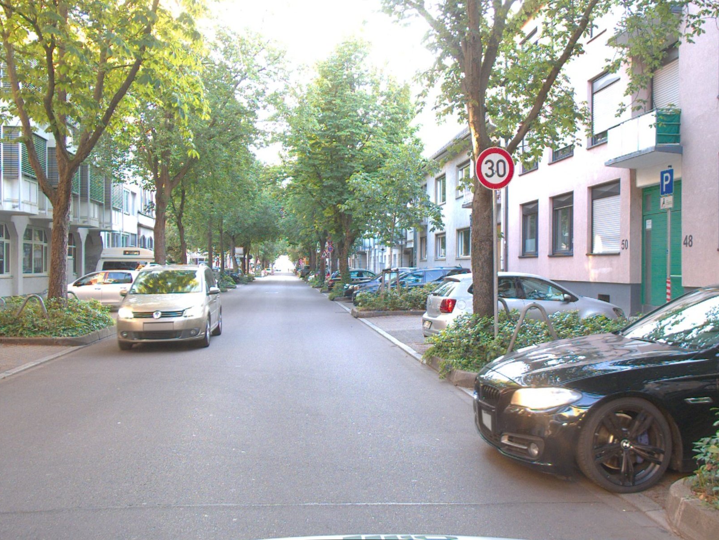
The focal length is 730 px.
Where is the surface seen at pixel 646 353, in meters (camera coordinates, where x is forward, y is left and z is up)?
(5.40, -2.14, -0.60)

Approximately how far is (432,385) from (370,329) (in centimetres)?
949

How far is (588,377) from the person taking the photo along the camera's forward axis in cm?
525

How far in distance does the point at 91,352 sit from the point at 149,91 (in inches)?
210

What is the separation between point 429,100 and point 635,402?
8.94 metres

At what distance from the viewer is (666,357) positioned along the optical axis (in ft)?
17.3

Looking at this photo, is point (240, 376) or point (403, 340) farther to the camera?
point (403, 340)

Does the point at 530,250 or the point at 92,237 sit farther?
the point at 92,237

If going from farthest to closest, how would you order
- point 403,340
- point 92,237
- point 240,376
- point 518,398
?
point 92,237
point 403,340
point 240,376
point 518,398

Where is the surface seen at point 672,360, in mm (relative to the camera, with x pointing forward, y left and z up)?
(5256, -2271, -623)

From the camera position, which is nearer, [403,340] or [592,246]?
[403,340]

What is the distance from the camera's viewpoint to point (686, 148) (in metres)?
16.4

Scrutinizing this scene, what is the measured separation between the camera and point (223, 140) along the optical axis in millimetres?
33510

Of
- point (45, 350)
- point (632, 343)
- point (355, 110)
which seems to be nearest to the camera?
point (632, 343)

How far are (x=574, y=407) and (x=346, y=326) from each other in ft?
49.1

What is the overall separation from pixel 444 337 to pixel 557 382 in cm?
605

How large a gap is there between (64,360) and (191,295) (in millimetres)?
2958

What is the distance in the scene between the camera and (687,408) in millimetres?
5089

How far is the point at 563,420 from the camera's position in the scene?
16.8 feet

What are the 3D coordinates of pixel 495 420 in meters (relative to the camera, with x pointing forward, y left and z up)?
(5.72, -1.07, -1.13)

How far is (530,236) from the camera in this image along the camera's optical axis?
29.4 m

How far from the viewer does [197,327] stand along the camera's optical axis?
14.4m

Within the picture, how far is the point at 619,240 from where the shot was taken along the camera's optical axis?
2005 centimetres
